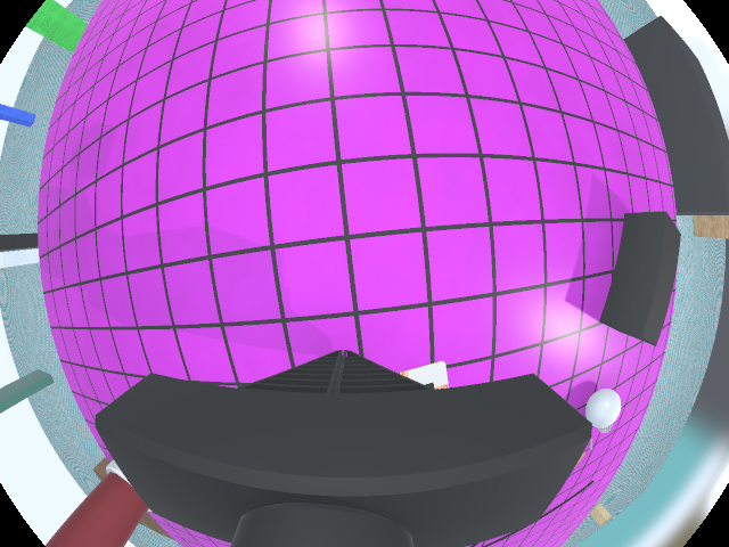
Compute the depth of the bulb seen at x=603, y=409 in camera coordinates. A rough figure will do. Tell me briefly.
About 5 inches from the camera.
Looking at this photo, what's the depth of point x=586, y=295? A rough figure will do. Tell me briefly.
The depth is 6 inches.
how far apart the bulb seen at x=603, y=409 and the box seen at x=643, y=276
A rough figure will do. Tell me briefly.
Straight line: 5 inches.
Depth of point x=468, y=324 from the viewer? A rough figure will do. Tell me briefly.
It's roughly 6 inches from the lens.
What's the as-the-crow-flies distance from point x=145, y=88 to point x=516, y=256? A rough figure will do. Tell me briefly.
My estimate is 13 inches.
